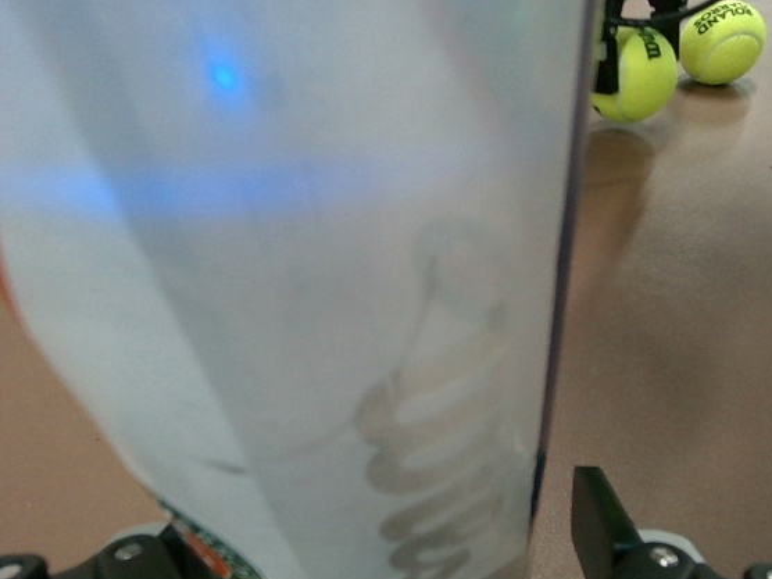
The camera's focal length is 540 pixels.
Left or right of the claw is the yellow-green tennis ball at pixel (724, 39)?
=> Right
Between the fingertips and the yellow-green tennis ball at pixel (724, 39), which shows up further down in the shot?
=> The fingertips
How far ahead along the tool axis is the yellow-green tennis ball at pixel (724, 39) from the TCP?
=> 0.292 m
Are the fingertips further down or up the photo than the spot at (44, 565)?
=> Up
